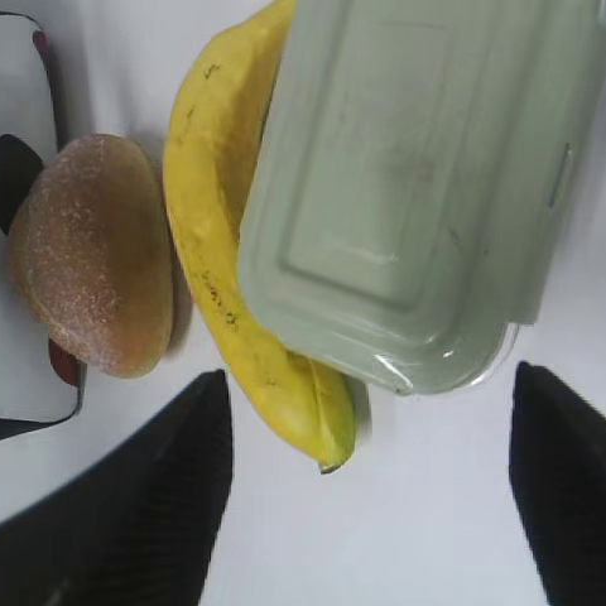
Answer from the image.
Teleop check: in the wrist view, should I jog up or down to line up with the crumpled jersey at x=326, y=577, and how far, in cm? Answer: can't see any crumpled jersey
